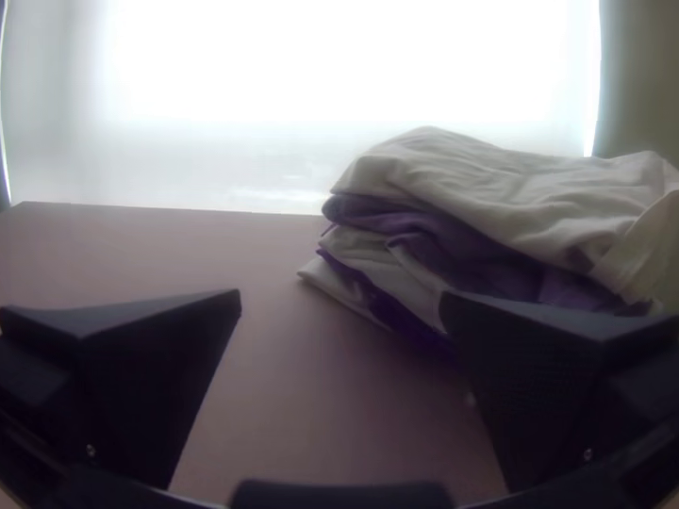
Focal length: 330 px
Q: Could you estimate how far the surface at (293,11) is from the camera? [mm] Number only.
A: 524
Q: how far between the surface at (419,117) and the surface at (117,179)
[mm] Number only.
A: 760
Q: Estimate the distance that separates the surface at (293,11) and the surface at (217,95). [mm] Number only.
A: 246
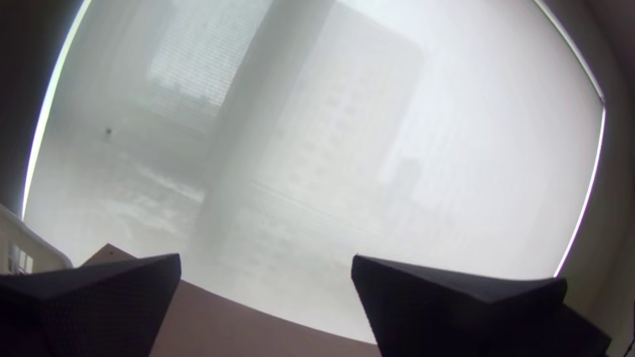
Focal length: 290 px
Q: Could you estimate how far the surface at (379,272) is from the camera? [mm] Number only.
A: 91
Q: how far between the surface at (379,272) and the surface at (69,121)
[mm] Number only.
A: 769
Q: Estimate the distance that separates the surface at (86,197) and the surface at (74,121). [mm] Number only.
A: 197
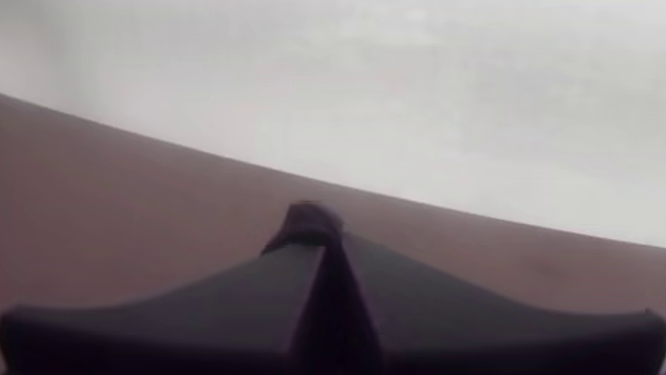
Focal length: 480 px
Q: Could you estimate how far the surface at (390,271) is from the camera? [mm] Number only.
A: 72
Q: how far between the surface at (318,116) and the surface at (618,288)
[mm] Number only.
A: 357
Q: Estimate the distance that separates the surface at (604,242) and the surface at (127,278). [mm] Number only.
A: 361
